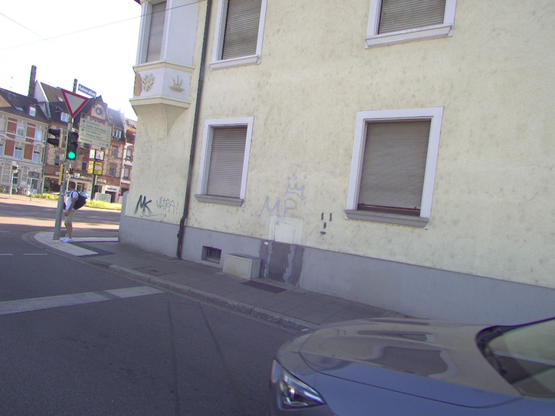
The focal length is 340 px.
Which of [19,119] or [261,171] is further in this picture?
[19,119]

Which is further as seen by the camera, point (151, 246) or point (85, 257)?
point (151, 246)

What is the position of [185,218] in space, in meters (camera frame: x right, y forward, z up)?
(-2.42, 8.85, -0.26)

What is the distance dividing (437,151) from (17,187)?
60.9 metres

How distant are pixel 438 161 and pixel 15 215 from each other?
1782 centimetres

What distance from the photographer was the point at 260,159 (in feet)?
26.2

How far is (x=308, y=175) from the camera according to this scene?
289 inches

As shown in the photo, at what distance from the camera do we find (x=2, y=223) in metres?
12.2

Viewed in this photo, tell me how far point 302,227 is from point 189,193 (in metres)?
3.31

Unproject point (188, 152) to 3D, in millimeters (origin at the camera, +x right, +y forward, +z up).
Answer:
(-2378, 9130, 1427)

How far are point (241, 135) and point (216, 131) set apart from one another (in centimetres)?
81

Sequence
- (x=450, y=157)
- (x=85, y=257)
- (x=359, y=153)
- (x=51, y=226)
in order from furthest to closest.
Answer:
1. (x=51, y=226)
2. (x=85, y=257)
3. (x=359, y=153)
4. (x=450, y=157)

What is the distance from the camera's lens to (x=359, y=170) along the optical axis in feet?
22.5

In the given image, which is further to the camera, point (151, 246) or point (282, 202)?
point (151, 246)

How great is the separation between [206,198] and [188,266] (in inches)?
65.7

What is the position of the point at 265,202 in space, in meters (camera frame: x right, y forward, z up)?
(-0.28, 7.84, 0.12)

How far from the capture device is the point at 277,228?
301 inches

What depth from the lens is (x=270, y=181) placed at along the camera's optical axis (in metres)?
7.83

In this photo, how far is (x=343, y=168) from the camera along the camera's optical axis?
699 centimetres

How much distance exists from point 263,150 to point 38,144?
191ft

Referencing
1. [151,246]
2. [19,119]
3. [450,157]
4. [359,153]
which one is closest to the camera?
[450,157]

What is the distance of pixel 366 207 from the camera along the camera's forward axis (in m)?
6.92

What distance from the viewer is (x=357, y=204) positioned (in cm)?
694
